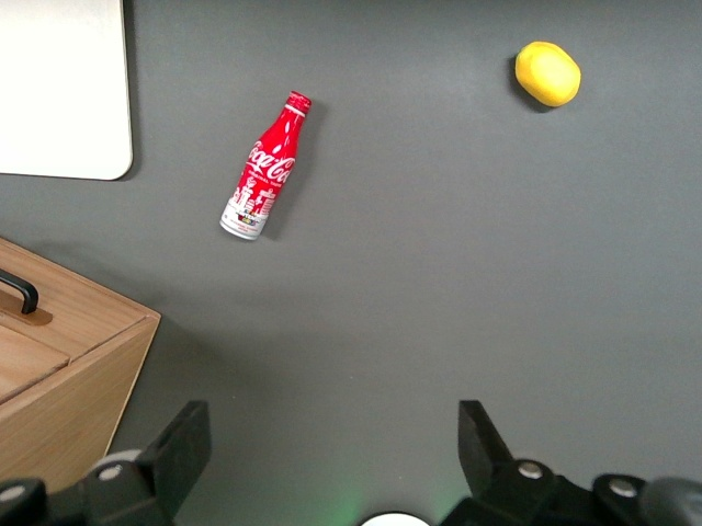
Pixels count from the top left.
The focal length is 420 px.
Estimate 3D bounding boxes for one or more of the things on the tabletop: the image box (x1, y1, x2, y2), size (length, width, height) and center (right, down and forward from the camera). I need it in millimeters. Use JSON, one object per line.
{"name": "red coca-cola bottle", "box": [220, 91, 312, 240], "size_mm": [182, 50, 54], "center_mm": [-96, -119, 523]}

